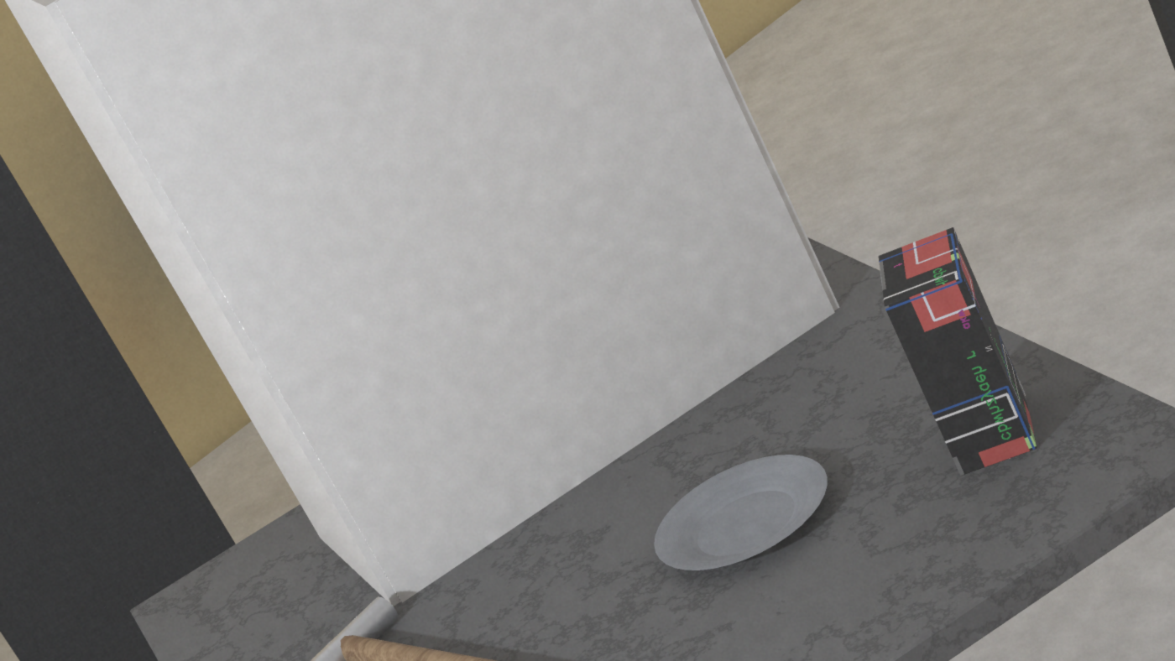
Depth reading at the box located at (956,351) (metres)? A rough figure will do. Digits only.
1.9

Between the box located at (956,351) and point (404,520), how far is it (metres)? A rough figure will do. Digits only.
0.5

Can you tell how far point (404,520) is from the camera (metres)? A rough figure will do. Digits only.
2.2

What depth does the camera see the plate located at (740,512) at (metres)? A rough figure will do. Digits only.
2.1

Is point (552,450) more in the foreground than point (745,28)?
Yes.

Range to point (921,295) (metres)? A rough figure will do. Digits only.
1.9

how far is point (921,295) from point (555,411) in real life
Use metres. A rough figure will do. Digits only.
0.4

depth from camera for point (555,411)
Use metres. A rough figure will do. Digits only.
2.2

